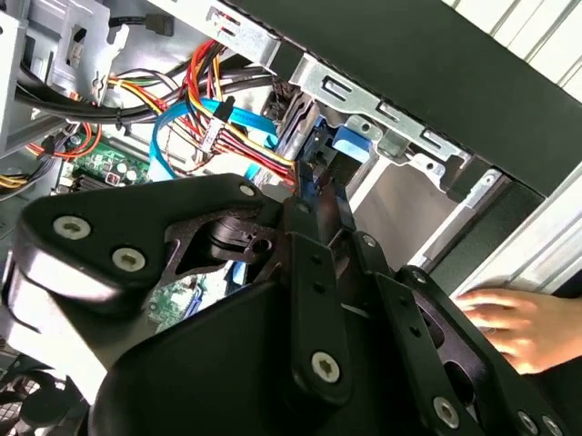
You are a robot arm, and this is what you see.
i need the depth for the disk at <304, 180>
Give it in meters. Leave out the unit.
0.146
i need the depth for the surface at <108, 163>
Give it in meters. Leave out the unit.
0.311
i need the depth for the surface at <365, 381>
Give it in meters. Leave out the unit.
0.075
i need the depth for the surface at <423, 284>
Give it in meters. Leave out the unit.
0.118
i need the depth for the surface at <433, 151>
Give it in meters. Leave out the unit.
0.151
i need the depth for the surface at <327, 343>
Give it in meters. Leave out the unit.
0.070
